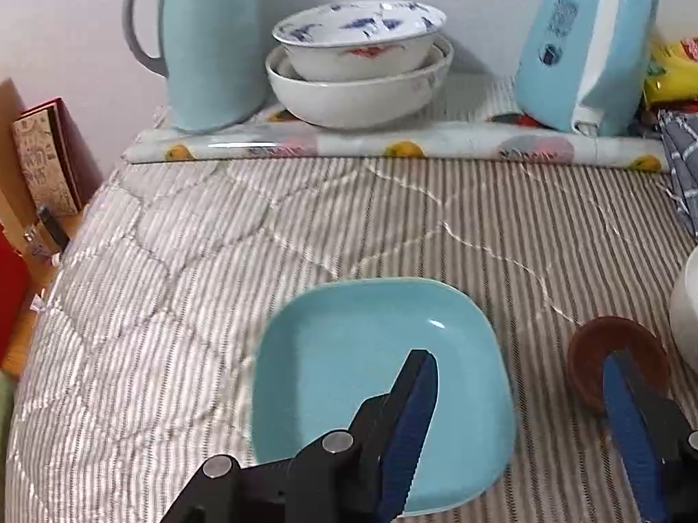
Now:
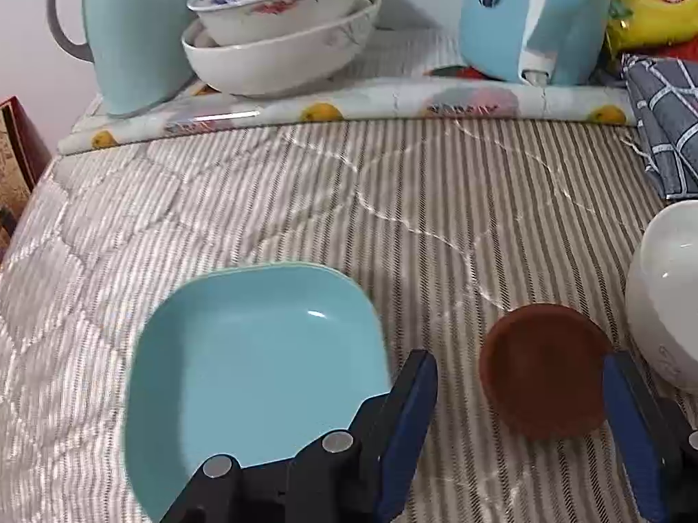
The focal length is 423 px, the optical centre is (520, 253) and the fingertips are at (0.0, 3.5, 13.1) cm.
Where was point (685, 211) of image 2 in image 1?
out of view
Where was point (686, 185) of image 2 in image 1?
out of view
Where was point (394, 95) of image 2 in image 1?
[471, 139]
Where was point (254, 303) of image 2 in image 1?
[371, 312]
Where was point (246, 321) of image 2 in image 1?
[365, 328]
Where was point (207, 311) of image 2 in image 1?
[323, 319]
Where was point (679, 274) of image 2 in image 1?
out of view
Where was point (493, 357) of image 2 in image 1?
[576, 357]
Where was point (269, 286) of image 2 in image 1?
[386, 297]
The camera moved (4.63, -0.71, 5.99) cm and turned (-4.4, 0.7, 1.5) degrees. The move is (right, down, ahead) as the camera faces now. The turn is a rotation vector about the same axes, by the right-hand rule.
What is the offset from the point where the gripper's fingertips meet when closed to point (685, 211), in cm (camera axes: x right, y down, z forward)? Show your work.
In image 1: out of view, so can't triangulate
Estimated depth: about 24.3 cm
Right of the camera: about 10.0 cm
Down from the camera: about -2.5 cm
Offset = (right, down, depth) - fingertips = (10.0, -2.5, 24.3) - (0.0, 3.5, 13.1) = (10.0, -6.0, 11.2) cm
Would closing now pinch that exact spot? no
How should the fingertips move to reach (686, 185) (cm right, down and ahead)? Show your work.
In image 1: out of view, so can't triangulate
Estimated depth: about 32.3 cm
Right of the camera: about 13.6 cm
Down from the camera: about -5.5 cm
Offset = (right, down, depth) - fingertips = (13.6, -5.5, 32.3) - (0.0, 3.5, 13.1) = (13.6, -9.0, 19.2) cm
Would closing now pinch that exact spot? no
